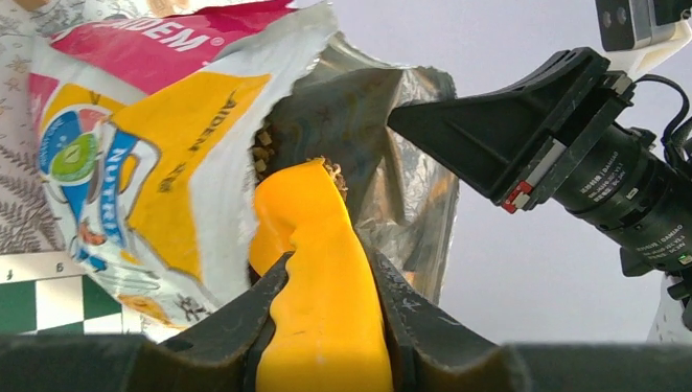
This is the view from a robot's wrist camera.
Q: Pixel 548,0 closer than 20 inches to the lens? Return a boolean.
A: False
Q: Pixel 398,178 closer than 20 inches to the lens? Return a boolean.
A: True
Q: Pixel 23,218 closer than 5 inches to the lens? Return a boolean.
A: False
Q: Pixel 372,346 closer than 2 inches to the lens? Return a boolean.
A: False
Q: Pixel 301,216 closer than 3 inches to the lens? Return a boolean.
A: False
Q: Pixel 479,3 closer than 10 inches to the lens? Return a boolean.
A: False
